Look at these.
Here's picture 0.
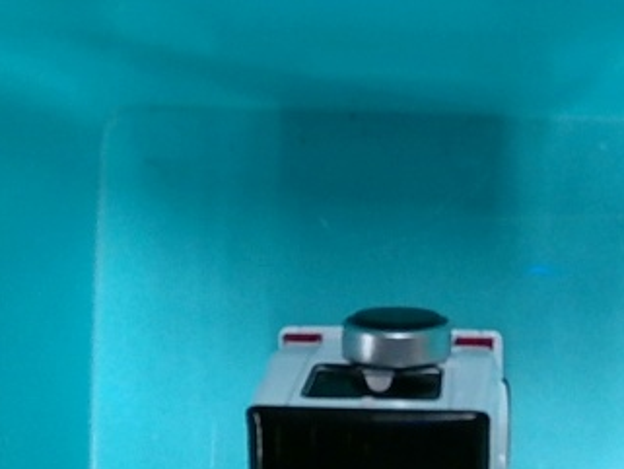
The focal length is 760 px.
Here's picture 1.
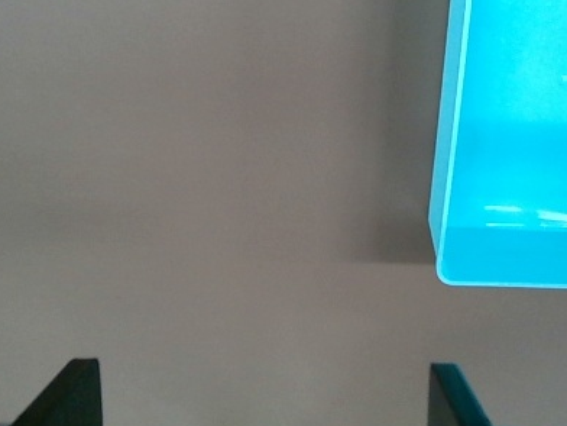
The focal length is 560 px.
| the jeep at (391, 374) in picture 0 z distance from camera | 5.0 inches. |
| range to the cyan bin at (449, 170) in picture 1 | 17.0 inches. |
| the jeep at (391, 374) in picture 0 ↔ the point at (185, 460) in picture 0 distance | 4.2 inches. |
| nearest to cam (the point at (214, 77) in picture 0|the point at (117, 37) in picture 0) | The point at (117, 37) in picture 0. |
